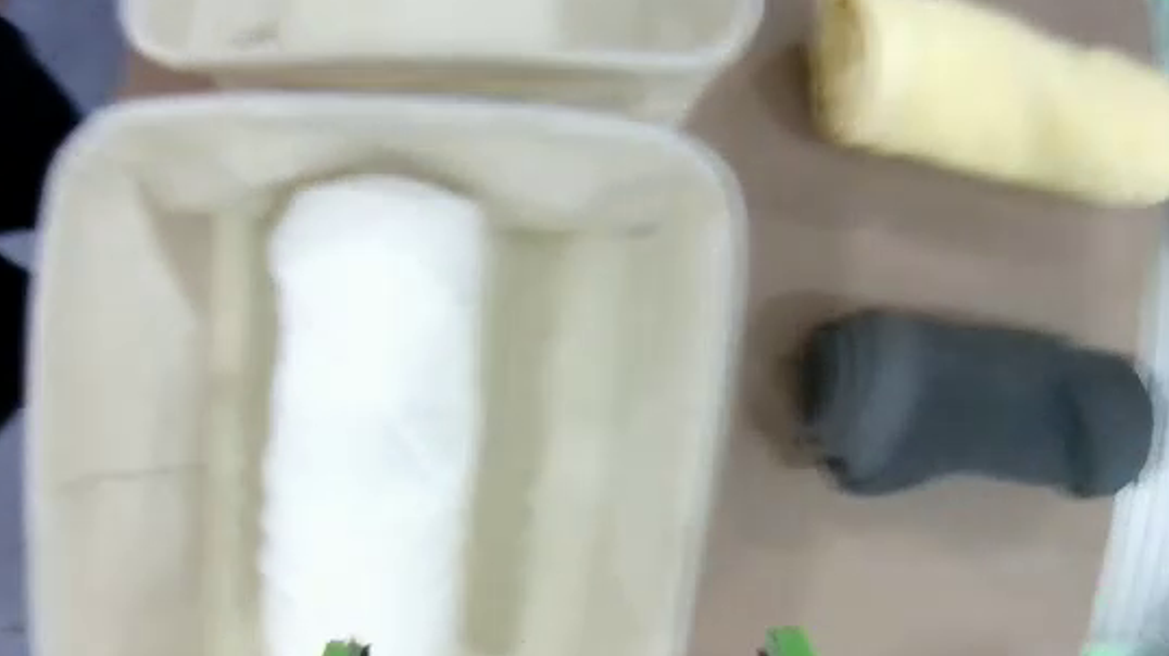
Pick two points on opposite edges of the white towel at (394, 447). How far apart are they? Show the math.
True size ≈ 8.4 cm
Edge pixels: (268, 443), (477, 451)
Size in the image = √((477 - 268)² + (451 - 443)²) = 209 px
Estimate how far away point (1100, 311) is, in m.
0.379
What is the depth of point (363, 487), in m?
0.291
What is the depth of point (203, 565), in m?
0.362
